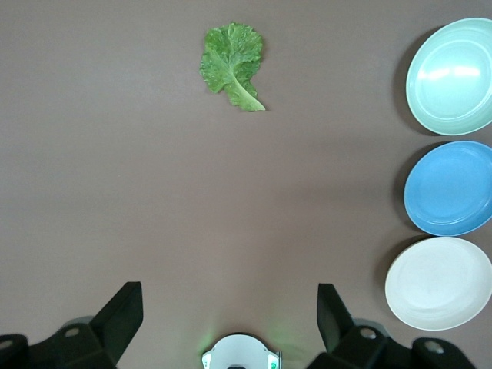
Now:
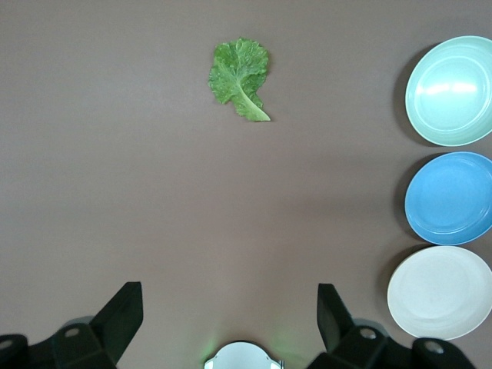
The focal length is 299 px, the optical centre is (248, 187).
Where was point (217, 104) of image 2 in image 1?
[210, 93]
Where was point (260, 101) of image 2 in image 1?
[255, 89]
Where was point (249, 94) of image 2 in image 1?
[243, 82]
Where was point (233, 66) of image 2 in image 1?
[225, 53]
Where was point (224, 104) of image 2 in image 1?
[217, 93]
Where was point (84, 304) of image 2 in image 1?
[79, 299]
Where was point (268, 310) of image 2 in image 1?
[265, 302]
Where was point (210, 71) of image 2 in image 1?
[201, 59]
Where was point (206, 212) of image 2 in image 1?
[200, 205]
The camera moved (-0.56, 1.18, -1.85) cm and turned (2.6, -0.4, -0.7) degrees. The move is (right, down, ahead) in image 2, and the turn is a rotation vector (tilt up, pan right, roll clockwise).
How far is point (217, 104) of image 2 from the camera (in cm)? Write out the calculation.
Match in image 1: (210, 93)
Lens distortion: small
Without the rotation = (210, 93) rotated by (-2.6, 0.4, 0.7) degrees = (214, 107)
Shift in x = 214 - 217 = -3 px, too small to triangulate
Depth by eye ≈ 60.6 cm
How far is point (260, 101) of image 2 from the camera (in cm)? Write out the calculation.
Match in image 1: (255, 89)
Lens distortion: small
Without the rotation = (255, 89) rotated by (-2.6, 0.4, 0.7) degrees = (258, 104)
Shift in y = 104 - 101 = 3 px, too small to triangulate
Depth by eye ≈ 60.0 cm
